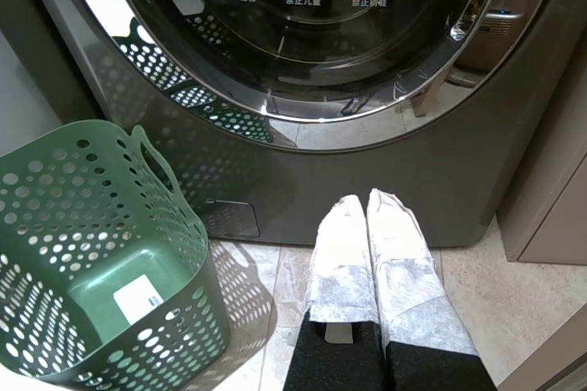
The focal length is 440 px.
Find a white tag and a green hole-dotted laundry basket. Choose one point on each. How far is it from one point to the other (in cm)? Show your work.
White tag: at (136, 297), depth ≈ 83.2 cm
Green hole-dotted laundry basket: at (76, 238), depth ≈ 79.4 cm
Gap in the image plane ≈ 14.8 cm
Depth gap = 83.2 − 79.4 = 3.8 cm
Distance = √(gap in the image plane² + depth gap²) = √(14.8² + 3.8²) = 15.3 cm
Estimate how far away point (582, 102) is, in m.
0.602
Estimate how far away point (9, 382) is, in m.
0.744
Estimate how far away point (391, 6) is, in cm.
49.4
